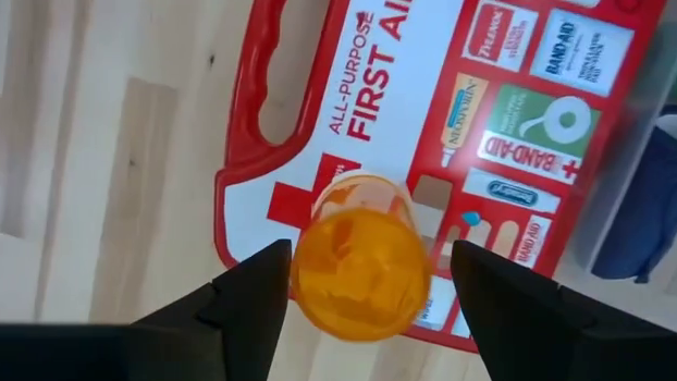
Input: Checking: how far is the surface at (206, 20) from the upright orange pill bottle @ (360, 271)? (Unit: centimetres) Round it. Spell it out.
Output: twenty-two centimetres
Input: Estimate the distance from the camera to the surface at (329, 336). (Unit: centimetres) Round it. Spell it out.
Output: twenty-six centimetres
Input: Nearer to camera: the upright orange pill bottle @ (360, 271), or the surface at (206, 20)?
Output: the upright orange pill bottle @ (360, 271)
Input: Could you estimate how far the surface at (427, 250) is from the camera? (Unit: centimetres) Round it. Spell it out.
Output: sixteen centimetres
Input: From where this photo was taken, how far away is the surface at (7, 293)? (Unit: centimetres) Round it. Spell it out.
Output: twenty-seven centimetres
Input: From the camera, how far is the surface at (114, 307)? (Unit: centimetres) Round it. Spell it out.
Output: twenty-seven centimetres
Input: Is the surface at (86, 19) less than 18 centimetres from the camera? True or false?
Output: false
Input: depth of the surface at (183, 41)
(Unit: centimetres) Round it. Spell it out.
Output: twenty-four centimetres
